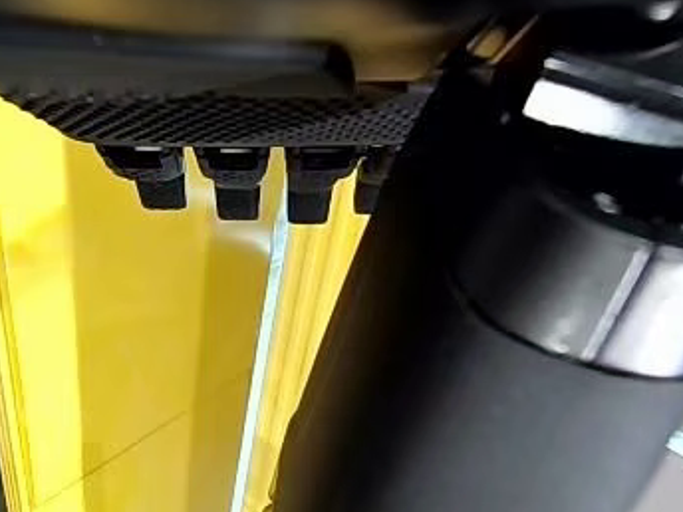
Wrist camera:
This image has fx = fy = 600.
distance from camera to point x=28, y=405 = 26.7 inches
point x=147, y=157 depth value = 5.1 inches
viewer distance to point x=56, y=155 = 22.3 inches
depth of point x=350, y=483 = 2.5 inches
